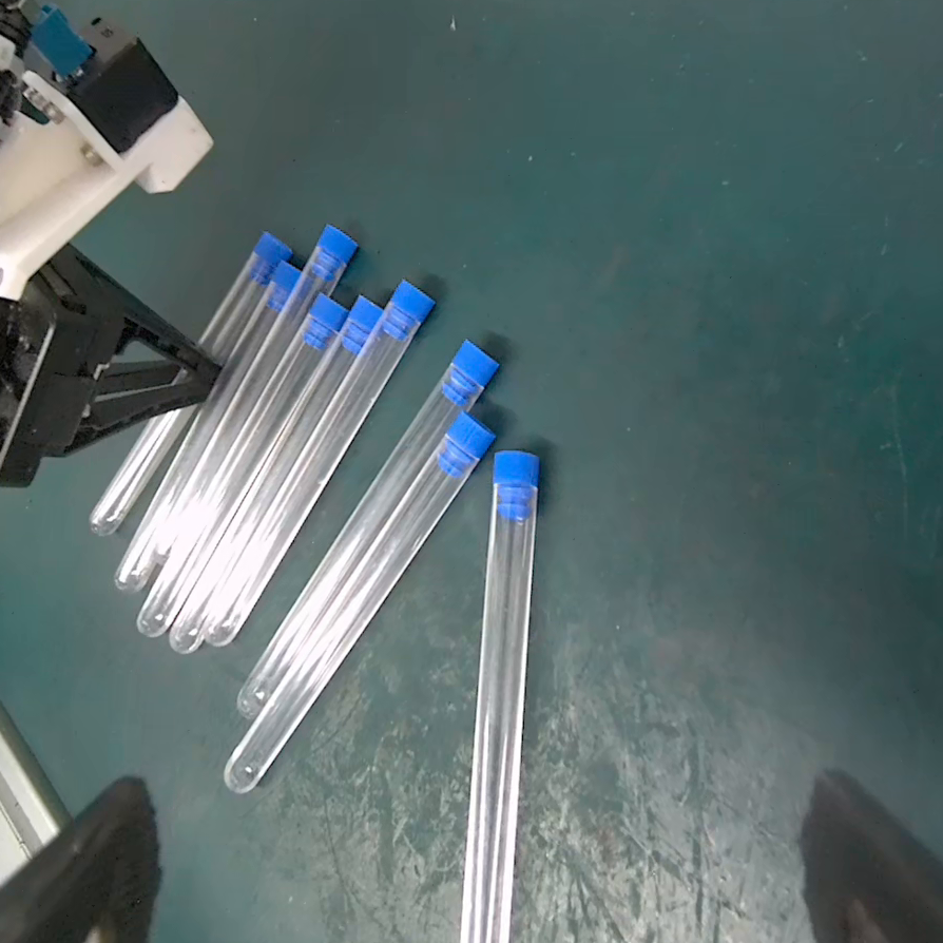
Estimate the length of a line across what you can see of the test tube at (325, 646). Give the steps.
Physical span ≈ 16.4 cm
Edge pixels: (230, 787), (478, 422)
Apparent span = √((478 − 230)² + (787 − 422)²) = 441 px
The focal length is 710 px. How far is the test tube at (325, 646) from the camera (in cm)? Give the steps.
Distance = focal length × physical span ÷ apparent span = 710 × 16.4 ÷ 441 = 26.4 cm
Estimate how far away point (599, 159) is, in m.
0.271
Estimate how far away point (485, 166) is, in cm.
29.6
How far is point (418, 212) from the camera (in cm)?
30.8
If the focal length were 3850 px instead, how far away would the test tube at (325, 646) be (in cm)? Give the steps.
Distance = focal length × physical span ÷ apparent span = 3850 × 16.4 ÷ 441 = 143.2 cm
